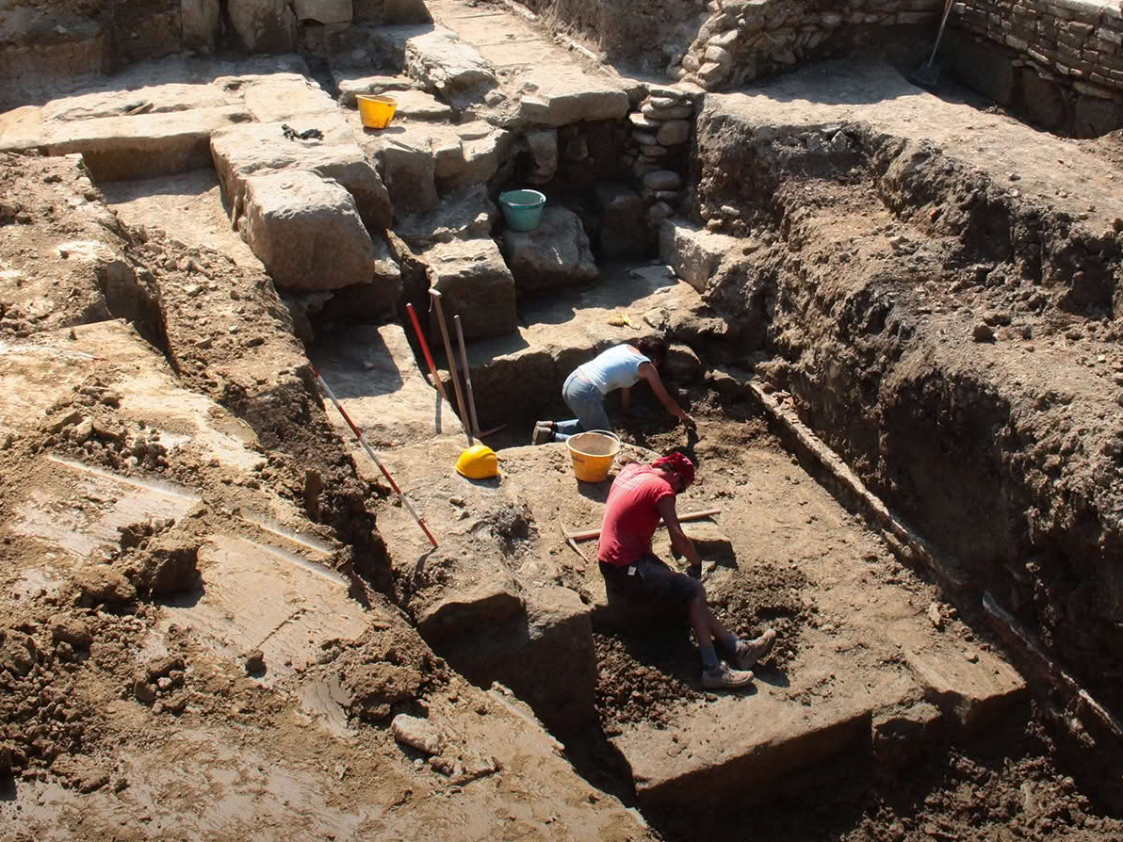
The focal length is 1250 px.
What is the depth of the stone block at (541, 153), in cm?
880.5
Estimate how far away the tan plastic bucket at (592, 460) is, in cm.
683.6
